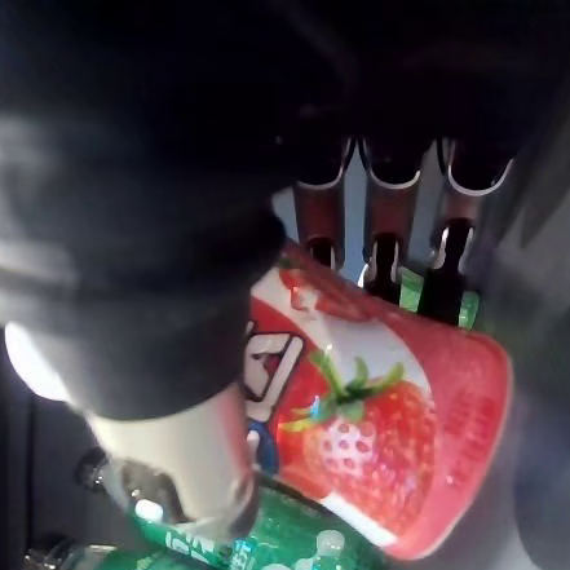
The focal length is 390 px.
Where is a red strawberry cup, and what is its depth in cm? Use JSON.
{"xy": [376, 403], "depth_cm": 8.9}
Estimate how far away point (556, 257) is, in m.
0.146
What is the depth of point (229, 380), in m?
0.067
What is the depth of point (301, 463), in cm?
9.1
